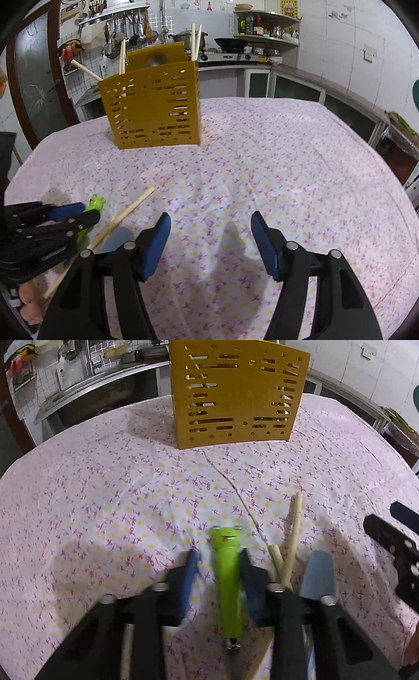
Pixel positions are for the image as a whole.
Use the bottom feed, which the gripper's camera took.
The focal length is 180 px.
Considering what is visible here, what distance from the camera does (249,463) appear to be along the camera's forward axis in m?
0.180

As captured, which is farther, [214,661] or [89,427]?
[89,427]

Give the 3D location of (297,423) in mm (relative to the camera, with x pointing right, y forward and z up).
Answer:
(148, 248, 148)

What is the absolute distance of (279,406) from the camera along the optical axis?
17.2 cm

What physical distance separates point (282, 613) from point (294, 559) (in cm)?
7.2

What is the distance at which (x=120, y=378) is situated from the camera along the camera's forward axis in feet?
1.804

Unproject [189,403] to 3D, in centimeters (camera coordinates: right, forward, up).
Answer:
(-2.1, 15.3, 10.7)

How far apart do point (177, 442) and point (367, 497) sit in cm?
24.7

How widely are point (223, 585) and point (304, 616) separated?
0.059m

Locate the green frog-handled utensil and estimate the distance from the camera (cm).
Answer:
[228,581], 10.9 cm

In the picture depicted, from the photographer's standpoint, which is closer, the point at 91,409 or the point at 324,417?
the point at 324,417

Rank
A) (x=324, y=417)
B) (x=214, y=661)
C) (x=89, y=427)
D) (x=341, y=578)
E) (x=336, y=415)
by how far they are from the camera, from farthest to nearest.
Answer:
(x=336, y=415) > (x=324, y=417) > (x=89, y=427) > (x=341, y=578) > (x=214, y=661)

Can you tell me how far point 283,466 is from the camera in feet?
0.588

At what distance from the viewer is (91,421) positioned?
25.8 cm

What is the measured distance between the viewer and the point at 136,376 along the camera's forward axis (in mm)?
647

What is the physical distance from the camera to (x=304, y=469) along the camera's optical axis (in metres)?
0.180

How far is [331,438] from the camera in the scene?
23.2 cm

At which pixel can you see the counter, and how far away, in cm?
(102, 506), 14.6 cm

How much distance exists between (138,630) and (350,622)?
8.6cm
